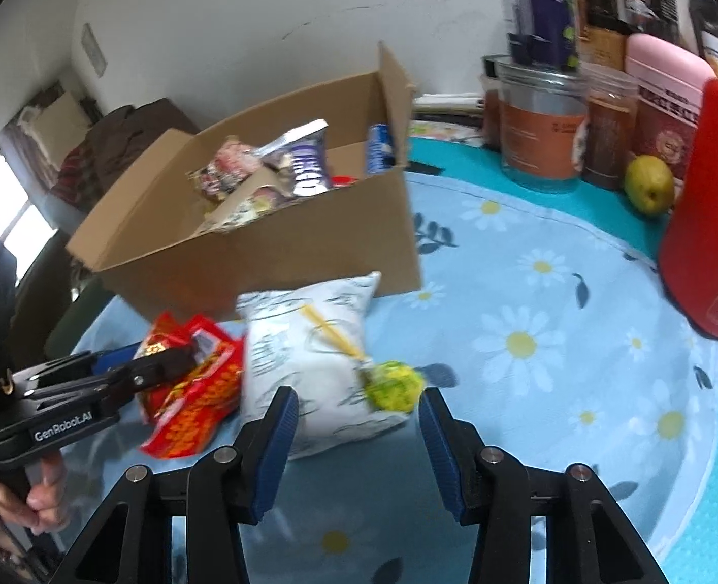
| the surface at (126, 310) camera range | 25.9 cm |
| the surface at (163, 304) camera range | 19.5 cm |
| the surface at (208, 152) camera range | 31.7 cm |
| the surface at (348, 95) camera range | 28.3 cm |
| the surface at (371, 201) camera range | 13.4 cm |
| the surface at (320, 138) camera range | 23.8 cm |
